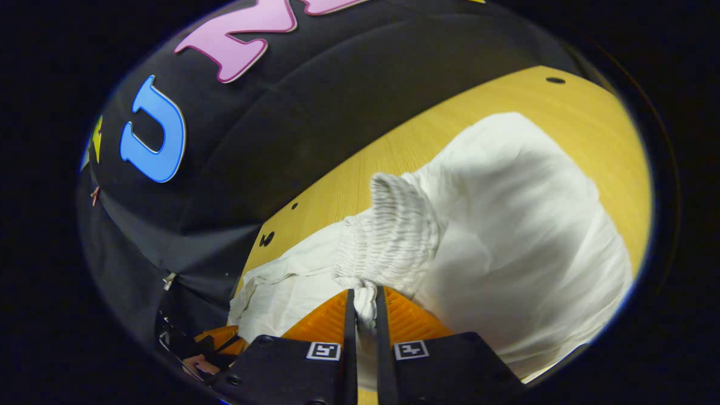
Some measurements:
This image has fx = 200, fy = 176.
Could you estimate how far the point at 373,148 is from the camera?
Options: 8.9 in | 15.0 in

15.0 in

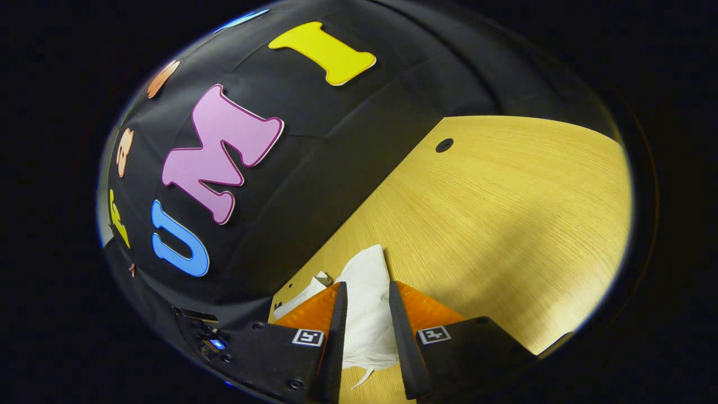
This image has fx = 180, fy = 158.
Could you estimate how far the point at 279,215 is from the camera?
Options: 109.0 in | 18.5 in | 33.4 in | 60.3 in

18.5 in

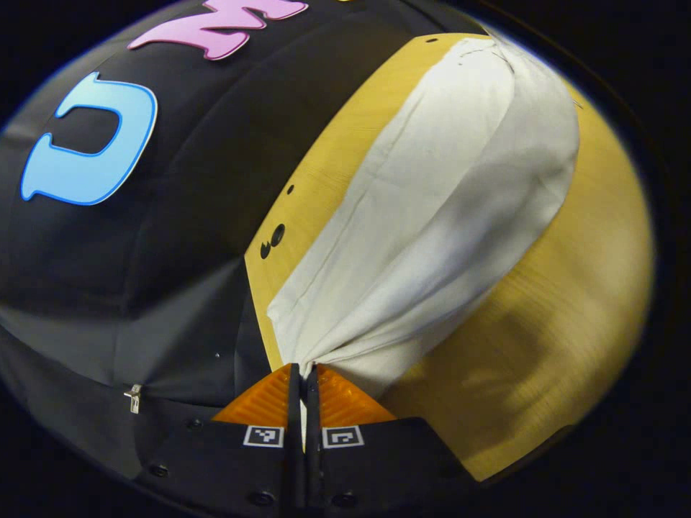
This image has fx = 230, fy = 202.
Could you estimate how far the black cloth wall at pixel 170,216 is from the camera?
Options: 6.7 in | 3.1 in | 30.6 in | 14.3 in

14.3 in

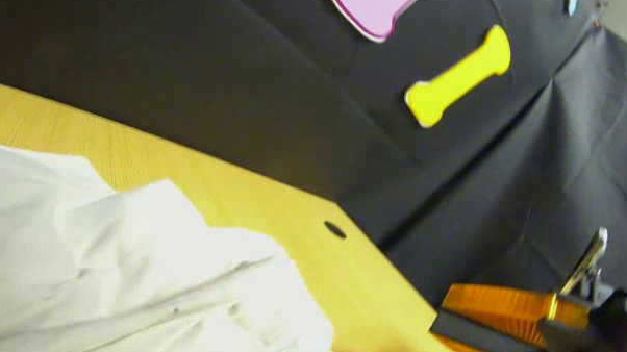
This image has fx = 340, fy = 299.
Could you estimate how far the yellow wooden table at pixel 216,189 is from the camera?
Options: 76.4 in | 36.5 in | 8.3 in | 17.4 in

17.4 in

